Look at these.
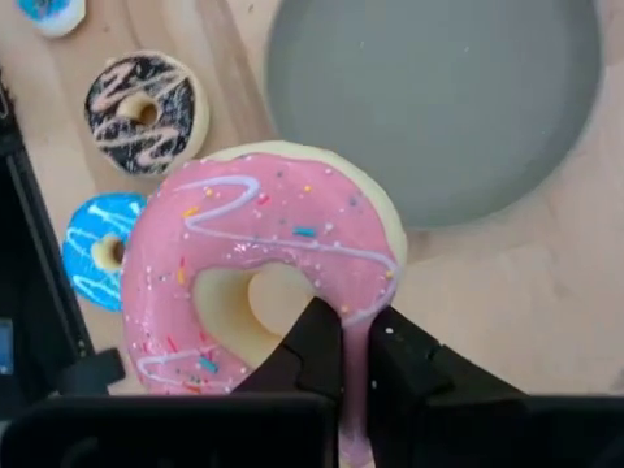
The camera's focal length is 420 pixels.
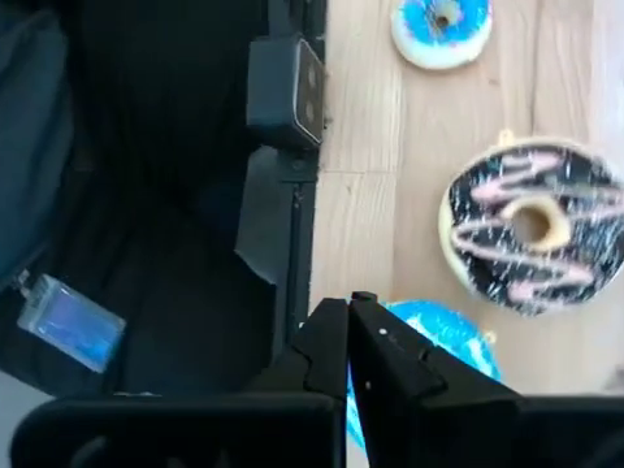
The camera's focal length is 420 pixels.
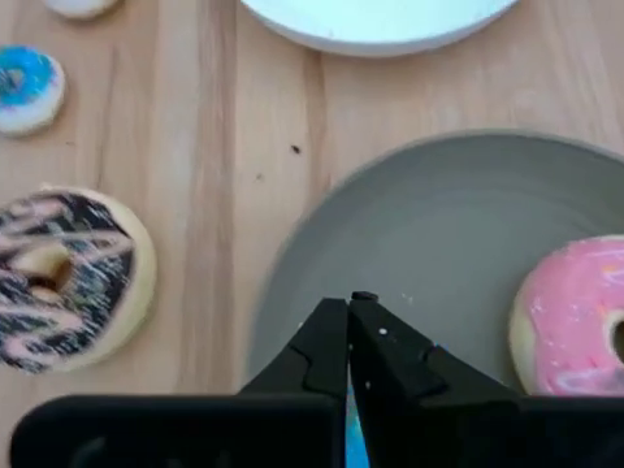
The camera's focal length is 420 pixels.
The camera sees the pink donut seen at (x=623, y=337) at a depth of one hundred fifty-five millimetres.
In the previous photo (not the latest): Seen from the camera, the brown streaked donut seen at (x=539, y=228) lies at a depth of one hundred eighty-nine millimetres.
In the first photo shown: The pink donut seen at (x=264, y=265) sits ninety-five millimetres from the camera.
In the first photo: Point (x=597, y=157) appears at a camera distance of two hundred fifty-five millimetres.
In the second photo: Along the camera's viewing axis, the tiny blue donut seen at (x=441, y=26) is two hundred twelve millimetres out.
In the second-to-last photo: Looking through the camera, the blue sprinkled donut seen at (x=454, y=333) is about one hundred eighty-eight millimetres away.
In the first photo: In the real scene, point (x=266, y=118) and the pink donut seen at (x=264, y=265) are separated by two hundred five millimetres, point to point.
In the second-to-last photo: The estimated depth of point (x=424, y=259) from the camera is two hundred fifteen millimetres.
